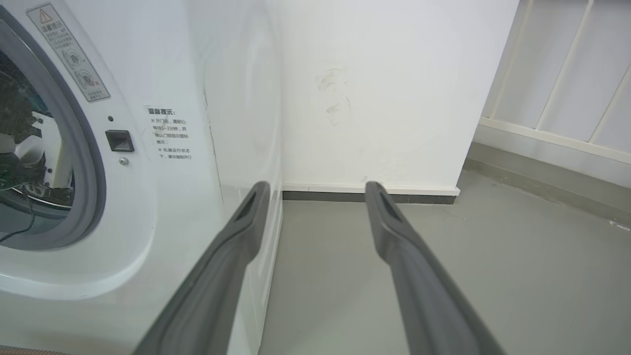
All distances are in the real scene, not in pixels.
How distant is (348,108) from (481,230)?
26.17 inches

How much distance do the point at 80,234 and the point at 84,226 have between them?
0.070 feet

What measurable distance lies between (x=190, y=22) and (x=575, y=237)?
130.2 cm

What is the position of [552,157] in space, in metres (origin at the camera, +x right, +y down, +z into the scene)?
(1.279, -0.098, 1.253)

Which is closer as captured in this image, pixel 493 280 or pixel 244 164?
pixel 244 164

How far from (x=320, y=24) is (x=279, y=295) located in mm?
779

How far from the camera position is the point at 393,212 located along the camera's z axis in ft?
0.31

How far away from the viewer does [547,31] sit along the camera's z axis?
105.1cm

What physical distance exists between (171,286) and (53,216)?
0.767 feet

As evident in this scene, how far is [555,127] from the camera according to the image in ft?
3.89

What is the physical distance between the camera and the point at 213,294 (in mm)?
62

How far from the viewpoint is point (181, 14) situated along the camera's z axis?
0.17 metres

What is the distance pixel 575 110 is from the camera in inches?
44.03

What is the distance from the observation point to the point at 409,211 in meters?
0.97

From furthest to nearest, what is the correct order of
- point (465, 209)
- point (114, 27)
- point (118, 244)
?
point (465, 209) → point (118, 244) → point (114, 27)

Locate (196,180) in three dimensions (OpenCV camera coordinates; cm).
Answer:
(-11.7, 0.5, 23.9)

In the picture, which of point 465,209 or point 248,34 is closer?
point 248,34

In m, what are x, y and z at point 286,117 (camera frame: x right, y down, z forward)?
(-0.100, -0.205, 0.857)

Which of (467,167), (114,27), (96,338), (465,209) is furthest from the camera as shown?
(467,167)

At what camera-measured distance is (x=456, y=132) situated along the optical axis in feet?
2.87

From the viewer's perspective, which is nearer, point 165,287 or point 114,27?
point 114,27

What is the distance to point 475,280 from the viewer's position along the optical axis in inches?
27.13

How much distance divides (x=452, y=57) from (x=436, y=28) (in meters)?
0.11
